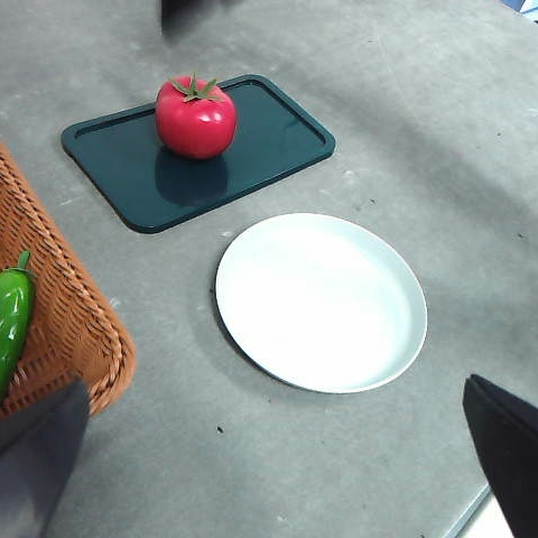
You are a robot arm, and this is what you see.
Which side of the frame, left or right, holds the basket near column 68, row 315?
Answer: left
To push the tomato near column 197, row 116 away from the gripper, which side of it should your hand go on, right or left, as seen from the camera?
Answer: right
